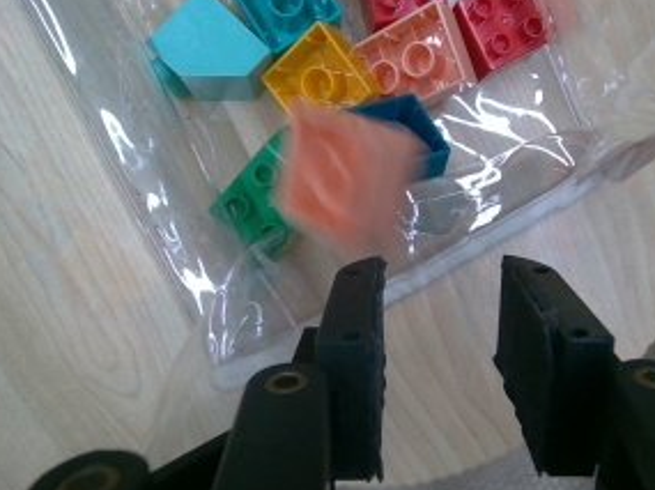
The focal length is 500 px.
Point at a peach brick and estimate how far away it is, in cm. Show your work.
Position in the image: (421, 58)
Edge pixels: (377, 78), (461, 36)
Size in pixels = sqrt((461 - 377)^2 + (78 - 36)^2) = 94 px
True size: about 3.7 cm
Distance from the camera = focal length * true size / size in pixels = 500 * 3.7 / 94 = 19.7 cm
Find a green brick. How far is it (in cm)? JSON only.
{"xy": [247, 203], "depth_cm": 18.7}
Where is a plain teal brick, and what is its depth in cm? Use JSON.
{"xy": [207, 49], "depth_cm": 17.2}
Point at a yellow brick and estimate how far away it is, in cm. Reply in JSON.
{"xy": [316, 74], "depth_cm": 18.6}
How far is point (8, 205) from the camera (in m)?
0.19
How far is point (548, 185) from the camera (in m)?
0.23
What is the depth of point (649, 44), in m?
0.24
